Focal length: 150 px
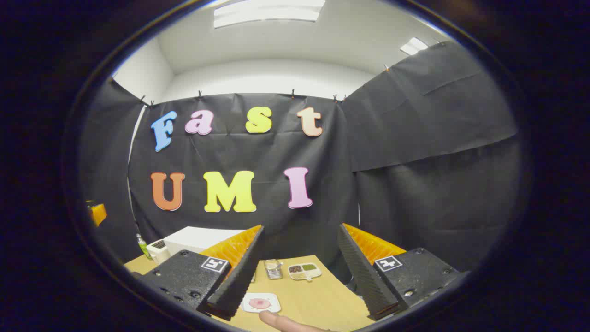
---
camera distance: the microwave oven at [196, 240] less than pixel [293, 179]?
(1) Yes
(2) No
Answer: (1)
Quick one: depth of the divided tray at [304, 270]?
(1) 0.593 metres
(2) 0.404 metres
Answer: (1)
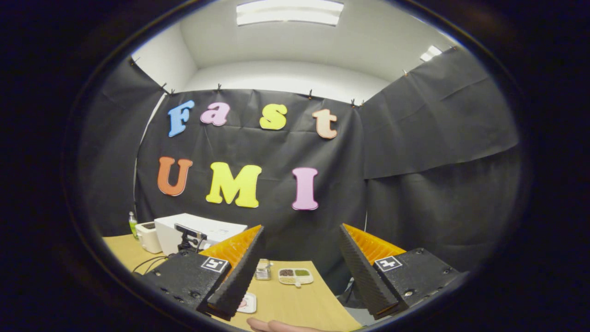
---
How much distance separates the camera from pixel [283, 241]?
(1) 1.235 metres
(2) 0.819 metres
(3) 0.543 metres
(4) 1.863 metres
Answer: (2)
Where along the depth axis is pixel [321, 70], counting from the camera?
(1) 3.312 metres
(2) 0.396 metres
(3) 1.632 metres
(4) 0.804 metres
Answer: (3)
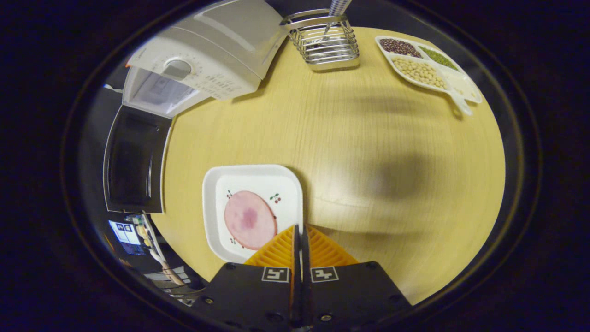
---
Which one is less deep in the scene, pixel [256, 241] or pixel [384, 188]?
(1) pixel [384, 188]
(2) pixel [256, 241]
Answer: (1)
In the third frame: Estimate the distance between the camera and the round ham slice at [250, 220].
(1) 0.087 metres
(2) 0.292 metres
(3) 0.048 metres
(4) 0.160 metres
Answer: (4)
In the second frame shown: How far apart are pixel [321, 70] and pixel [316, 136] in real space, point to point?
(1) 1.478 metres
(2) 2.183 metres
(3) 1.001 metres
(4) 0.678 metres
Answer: (1)
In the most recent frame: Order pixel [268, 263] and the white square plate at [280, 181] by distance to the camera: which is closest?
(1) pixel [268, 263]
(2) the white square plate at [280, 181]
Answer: (1)
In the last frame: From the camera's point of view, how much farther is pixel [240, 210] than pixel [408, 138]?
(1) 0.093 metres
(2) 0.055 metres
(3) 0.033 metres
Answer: (2)
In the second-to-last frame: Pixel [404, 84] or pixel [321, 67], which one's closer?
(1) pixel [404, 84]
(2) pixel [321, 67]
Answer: (1)
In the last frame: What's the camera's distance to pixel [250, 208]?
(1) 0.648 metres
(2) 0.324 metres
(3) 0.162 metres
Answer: (3)
